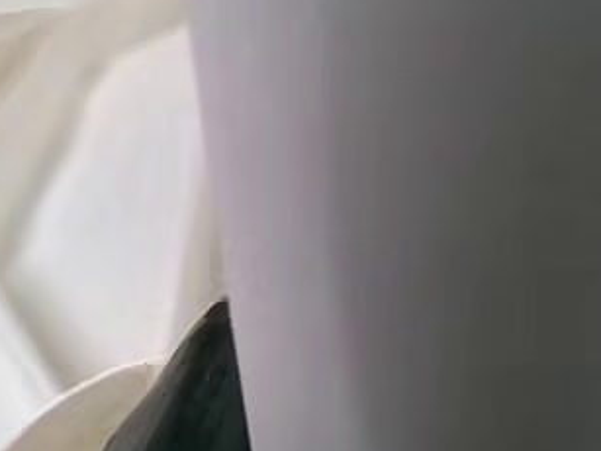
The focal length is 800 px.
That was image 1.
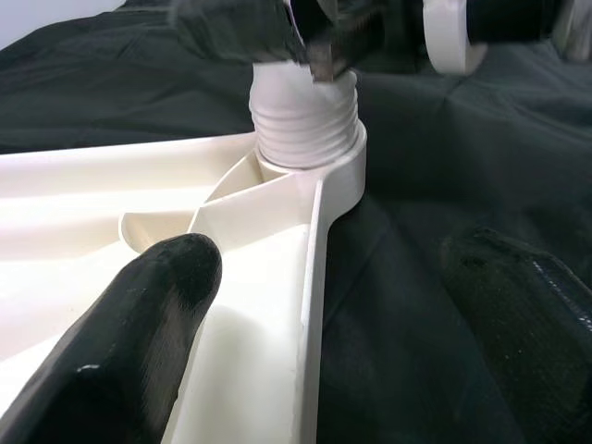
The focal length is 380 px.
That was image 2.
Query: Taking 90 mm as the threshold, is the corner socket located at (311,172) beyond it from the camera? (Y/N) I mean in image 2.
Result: Y.
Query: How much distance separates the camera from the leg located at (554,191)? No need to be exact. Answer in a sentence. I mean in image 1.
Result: By my estimate, the leg located at (554,191) is 49 mm from the camera.
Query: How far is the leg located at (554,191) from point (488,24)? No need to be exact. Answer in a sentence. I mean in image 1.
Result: The straight-line distance between the leg located at (554,191) and point (488,24) is 12 mm.
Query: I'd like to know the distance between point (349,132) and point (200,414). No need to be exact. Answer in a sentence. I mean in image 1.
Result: The distance separating point (349,132) and point (200,414) is roughly 27 mm.
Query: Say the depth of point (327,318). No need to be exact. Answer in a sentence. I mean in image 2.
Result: Looking through the camera, point (327,318) is about 188 mm away.
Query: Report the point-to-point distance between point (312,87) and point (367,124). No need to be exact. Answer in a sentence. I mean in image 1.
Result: The Euclidean distance from point (312,87) to point (367,124) measures 5 mm.
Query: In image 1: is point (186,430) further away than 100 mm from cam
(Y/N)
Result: N.
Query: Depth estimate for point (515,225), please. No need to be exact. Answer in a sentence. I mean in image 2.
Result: The camera sees point (515,225) at a depth of 211 mm.
